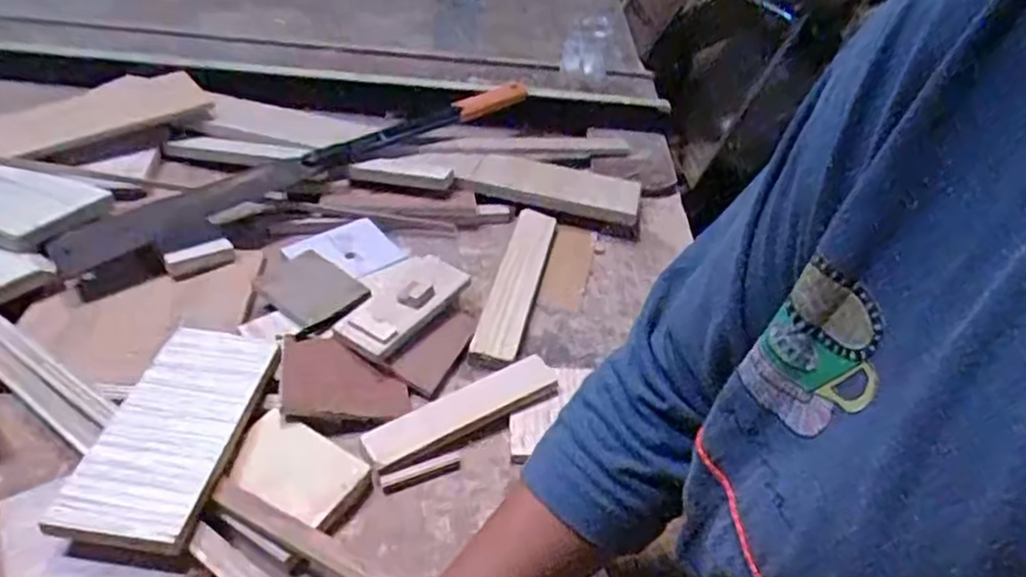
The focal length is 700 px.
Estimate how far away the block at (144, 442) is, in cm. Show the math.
Endpoints: (217, 331), (107, 545)
True span ≈ 18.1 cm
Span in pixels = √((217 - 107)² + (545 - 331)²) = 241 px
Distance = focal length · true span / span in pixels = 700 · 18.1 / 241 = 52.6 cm
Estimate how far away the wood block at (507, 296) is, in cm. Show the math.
Endpoints: (542, 213), (488, 366)
True span ≈ 16.6 cm
Span in pixels = √((542 - 488)² + (366 - 213)²) = 162 px
Distance = focal length · true span / span in pixels = 700 · 16.6 / 162 = 71.7 cm
